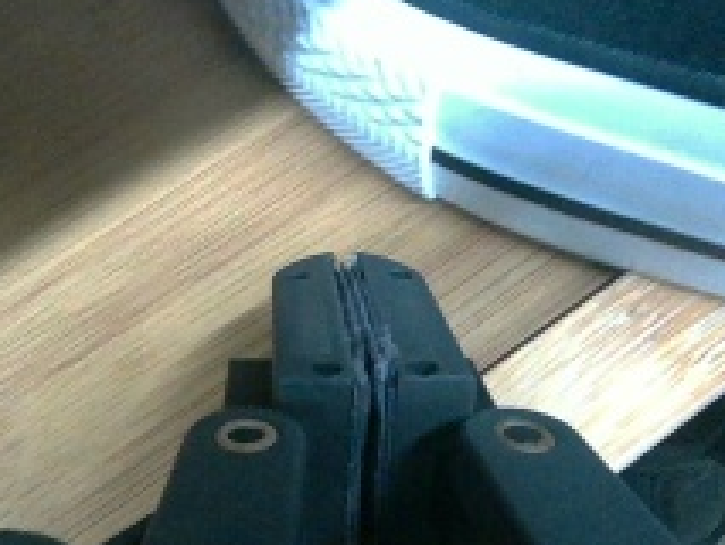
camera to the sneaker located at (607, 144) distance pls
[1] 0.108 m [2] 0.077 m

1

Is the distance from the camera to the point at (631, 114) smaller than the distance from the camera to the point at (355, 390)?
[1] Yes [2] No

2

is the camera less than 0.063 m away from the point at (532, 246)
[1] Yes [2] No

2

